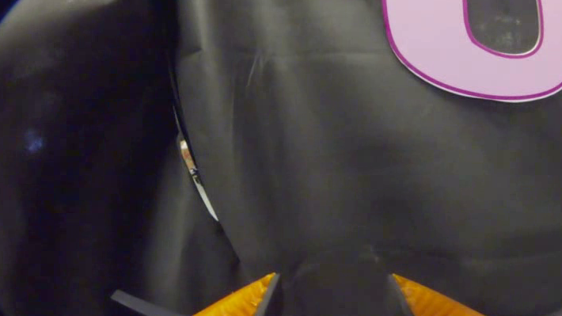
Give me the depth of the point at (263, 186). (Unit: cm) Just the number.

34.0

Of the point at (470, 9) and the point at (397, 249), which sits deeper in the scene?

point at (397, 249)

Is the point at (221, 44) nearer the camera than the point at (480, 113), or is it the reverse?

point at (480, 113)

